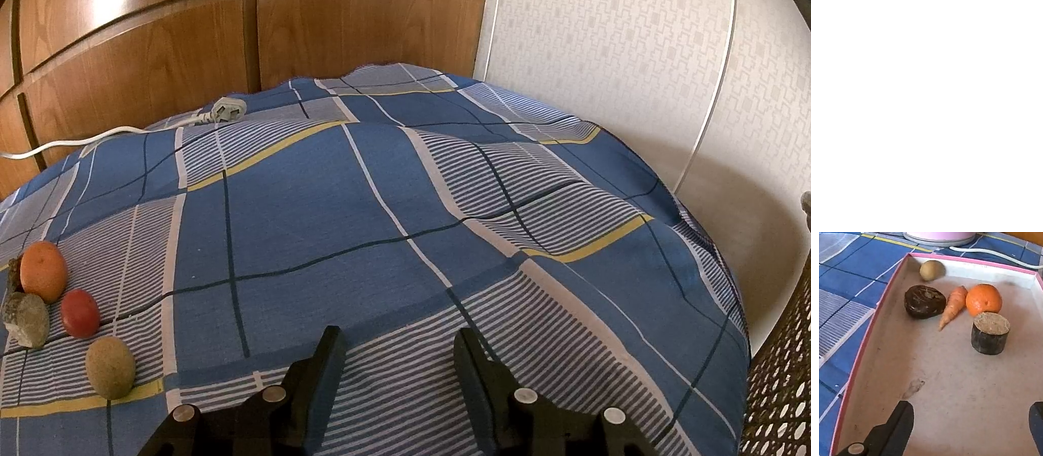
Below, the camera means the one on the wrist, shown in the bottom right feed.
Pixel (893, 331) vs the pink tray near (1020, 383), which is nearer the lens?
The pink tray near (1020, 383) is closer.
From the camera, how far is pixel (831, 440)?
The camera is 0.146 m from pixel (831, 440).
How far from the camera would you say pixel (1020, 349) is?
Approximately 0.213 m.
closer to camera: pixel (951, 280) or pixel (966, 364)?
Looks like pixel (966, 364).
